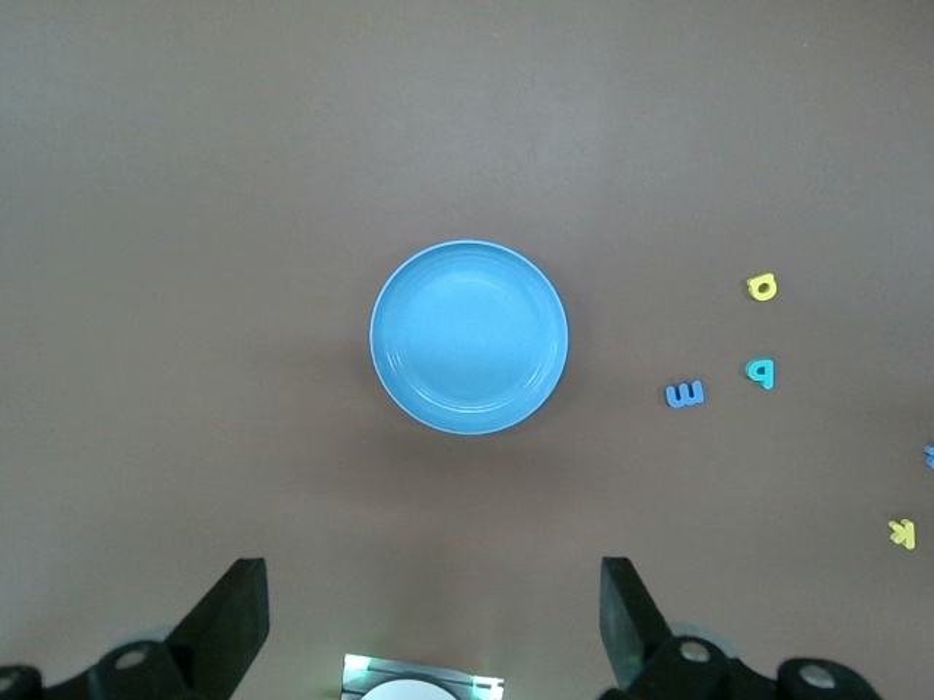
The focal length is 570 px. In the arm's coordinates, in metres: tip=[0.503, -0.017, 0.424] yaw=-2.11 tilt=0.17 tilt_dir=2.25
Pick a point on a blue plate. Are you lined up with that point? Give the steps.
Blue plate: pixel (469, 327)
Where the gripper would land: (485, 314)
Offset right in the image ≈ -0.017 m
Offset up in the image ≈ -0.014 m
Image right, in the arm's axes = (cos(yaw), sin(yaw)) = (cos(-2.11), sin(-2.11)) = (-0.513, -0.858)
Image up, in the arm's axes = (-sin(yaw), cos(yaw)) = (0.858, -0.513)
Move = offset right × image right + offset up × image up = -0.017 × (-0.513, -0.858) + (-0.014) × (0.858, -0.513) = (-0.003, 0.022) m
Target = tip + move = (0.503, -0.017) + (-0.003, 0.022) = (0.500, 0.005) m
Distance to move = √((-0.003)² + 0.022²) = 0.022 m
Lined up (within 0.02 m)? 0.022 ≥ 0.02, so no
